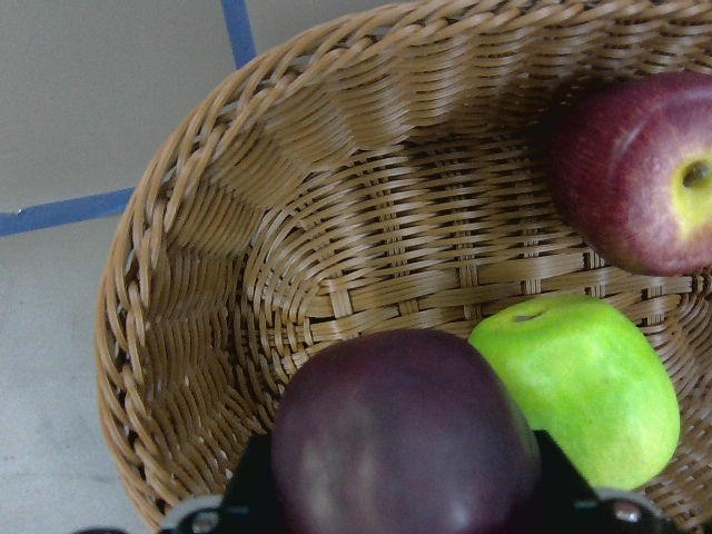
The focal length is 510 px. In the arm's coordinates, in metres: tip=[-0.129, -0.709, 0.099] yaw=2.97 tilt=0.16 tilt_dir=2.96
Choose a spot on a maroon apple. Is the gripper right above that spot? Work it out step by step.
Maroon apple: pixel (402, 434)
Going straight down, the gripper lands at: (354, 372)
Gap right in the image: about -0.006 m, ignoring height (the point only appears right of the landing spot because of the viewpoint)
Gap up in the image: about 0.021 m, ignoring height (the point only appears below the landing spot because of the viewpoint)
Image right, in the arm's axes = (cos(yaw), sin(yaw)) = (cos(2.97), sin(2.97)) = (-0.985, 0.171)
Image up, in the arm's axes = (-sin(yaw), cos(yaw)) = (-0.171, -0.985)
Move = gap right * image right + gap up * image up = -0.006 * (-0.985, 0.171) + 0.021 * (-0.171, -0.985) = (0.002, -0.022) m
New position = tip + move = (-0.129, -0.709) + (0.002, -0.022) = (-0.127, -0.731) m
Length of the move = sqrt(0.002^2 + (-0.022)^2) = 0.022 m
Lined up (within 0.02 m)? 0.022 >= 0.02, so no
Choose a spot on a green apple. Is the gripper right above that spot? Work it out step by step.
Green apple: pixel (591, 389)
Going straight down, the gripper lands at: (354, 372)
Gap right in the image: about 0.077 m
Gap up in the image: about 0.010 m, ignoring height (the point only appears below the landing spot because of the viewpoint)
Image right, in the arm's axes = (cos(yaw), sin(yaw)) = (cos(2.97), sin(2.97)) = (-0.985, 0.171)
Image up, in the arm's axes = (-sin(yaw), cos(yaw)) = (-0.171, -0.985)
Move = gap right * image right + gap up * image up = 0.077 * (-0.985, 0.171) + 0.010 * (-0.171, -0.985) = (-0.078, 0.003) m
New position = tip + move = (-0.129, -0.709) + (-0.078, 0.003) = (-0.207, -0.706) m
Length of the move = sqrt((-0.078)^2 + 0.003^2) = 0.078 m
Lined up (within 0.02 m)? 0.078 >= 0.02, so no
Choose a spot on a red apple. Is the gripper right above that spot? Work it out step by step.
Red apple: pixel (634, 178)
Going straight down, the gripper lands at: (354, 372)
Gap right in the image: about 0.097 m
Gap up in the image: about 0.087 m
Image right, in the arm's axes = (cos(yaw), sin(yaw)) = (cos(2.97), sin(2.97)) = (-0.985, 0.171)
Image up, in the arm's axes = (-sin(yaw), cos(yaw)) = (-0.171, -0.985)
Move = gap right * image right + gap up * image up = 0.097 * (-0.985, 0.171) + 0.087 * (-0.171, -0.985) = (-0.110, -0.069) m
New position = tip + move = (-0.129, -0.709) + (-0.110, -0.069) = (-0.239, -0.778) m
Length of the move = sqrt((-0.110)^2 + (-0.069)^2) = 0.130 m
Lined up (within 0.02 m)? 0.130 >= 0.02, so no
